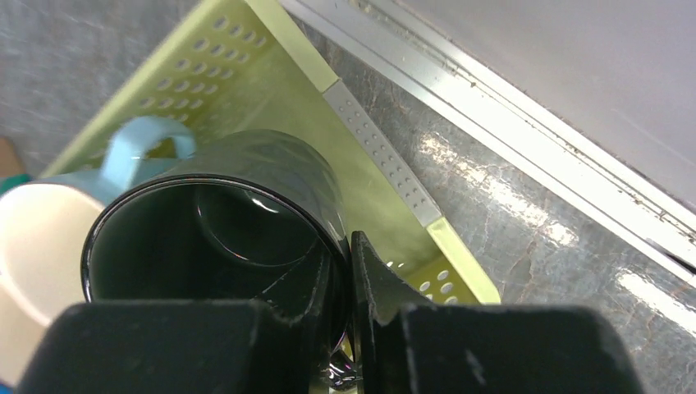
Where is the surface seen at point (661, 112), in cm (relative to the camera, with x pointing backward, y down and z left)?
(-20.1, -4.9, -18.0)

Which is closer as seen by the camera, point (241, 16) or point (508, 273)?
point (241, 16)

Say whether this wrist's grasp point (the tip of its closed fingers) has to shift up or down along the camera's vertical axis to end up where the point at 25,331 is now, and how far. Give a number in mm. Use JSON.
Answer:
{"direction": "down", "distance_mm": 62}

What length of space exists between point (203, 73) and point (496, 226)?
215 millimetres

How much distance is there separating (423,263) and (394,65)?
0.141m

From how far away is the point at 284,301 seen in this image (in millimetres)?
77

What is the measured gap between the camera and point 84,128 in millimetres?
273

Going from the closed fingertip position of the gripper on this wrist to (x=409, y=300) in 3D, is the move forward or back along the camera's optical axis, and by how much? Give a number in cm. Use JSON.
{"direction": "back", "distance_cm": 7.1}

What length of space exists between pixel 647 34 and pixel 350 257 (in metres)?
0.204

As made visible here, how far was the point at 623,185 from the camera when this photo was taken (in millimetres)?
232

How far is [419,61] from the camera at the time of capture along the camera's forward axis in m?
0.231

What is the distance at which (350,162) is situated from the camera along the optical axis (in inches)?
9.79

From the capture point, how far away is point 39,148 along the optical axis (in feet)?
0.931

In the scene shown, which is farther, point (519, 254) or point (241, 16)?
point (519, 254)

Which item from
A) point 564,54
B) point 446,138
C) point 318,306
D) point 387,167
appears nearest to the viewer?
point 318,306

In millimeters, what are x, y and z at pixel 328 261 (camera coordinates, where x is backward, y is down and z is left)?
(-106, 19, 5)

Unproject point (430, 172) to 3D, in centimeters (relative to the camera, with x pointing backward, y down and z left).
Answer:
(-24.8, -1.8, -5.9)

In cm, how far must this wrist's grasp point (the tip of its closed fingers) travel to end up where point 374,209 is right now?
10.9

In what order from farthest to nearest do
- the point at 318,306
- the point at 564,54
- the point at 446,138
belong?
1. the point at 446,138
2. the point at 564,54
3. the point at 318,306

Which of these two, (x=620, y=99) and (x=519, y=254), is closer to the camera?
(x=620, y=99)

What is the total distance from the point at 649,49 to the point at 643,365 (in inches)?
8.93

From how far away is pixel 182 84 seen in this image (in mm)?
197

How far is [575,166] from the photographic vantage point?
233 millimetres

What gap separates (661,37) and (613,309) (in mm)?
183

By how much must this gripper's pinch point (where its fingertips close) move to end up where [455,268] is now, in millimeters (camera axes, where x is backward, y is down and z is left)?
(-24, 17, -55)

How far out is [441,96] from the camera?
0.770 feet

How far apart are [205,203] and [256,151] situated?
45mm
